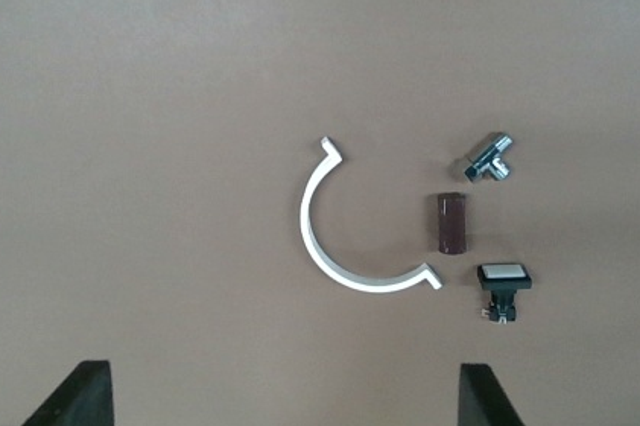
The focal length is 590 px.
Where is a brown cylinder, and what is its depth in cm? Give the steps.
Pixel: (450, 204)
Endpoints: (451, 193), (451, 253)
Size in the image = 253 - 193 = 60 px
True size ≈ 6.2 cm
Depth = focal length · true size / size in the image = 590 · 6.2 / 60 = 61.0 cm
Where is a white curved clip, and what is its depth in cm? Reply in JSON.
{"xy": [424, 273], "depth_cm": 62.5}
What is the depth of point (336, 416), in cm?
68.8
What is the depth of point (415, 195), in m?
0.632
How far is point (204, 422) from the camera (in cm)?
70.0
